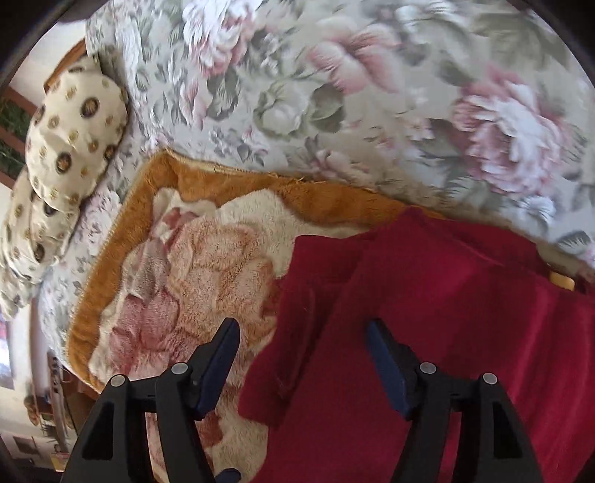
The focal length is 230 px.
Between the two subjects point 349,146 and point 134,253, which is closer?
point 349,146

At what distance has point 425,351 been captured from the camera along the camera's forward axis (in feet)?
0.345

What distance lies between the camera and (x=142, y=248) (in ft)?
1.004

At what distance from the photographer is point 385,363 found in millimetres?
86

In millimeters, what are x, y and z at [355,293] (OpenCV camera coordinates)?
(30, 16, 122)

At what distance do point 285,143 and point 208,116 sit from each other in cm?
10.7

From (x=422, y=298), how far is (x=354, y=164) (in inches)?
4.81

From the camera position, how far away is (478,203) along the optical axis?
5.05 inches

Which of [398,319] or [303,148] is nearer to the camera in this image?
[398,319]

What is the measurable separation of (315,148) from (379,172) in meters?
0.060

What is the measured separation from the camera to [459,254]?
11.0cm

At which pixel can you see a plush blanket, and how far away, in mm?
(193, 268), 235 mm

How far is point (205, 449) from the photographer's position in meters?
0.156

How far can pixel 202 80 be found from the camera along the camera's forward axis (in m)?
0.170

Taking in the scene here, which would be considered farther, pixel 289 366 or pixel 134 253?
pixel 134 253

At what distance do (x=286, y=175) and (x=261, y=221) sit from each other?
67mm

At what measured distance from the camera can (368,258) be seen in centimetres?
12.4

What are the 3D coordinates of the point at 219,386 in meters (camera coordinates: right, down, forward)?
(-0.033, 0.050, 0.080)

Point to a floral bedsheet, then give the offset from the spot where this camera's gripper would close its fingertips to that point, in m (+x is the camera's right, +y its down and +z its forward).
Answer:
(335, 93), offset (0.024, -0.157, -0.001)
